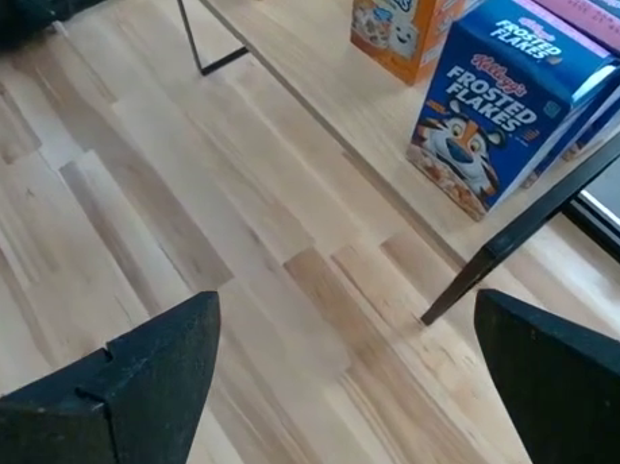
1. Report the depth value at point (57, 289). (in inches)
Around 17.2 in.
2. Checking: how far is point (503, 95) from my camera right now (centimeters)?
Its depth is about 22.1 cm.
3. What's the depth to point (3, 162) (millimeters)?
Maybe 499 mm.
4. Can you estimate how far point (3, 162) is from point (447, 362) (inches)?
About 20.8 in, straight-line.
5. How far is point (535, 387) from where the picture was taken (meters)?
Looks like 0.082 m.
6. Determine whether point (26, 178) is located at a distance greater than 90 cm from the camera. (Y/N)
N
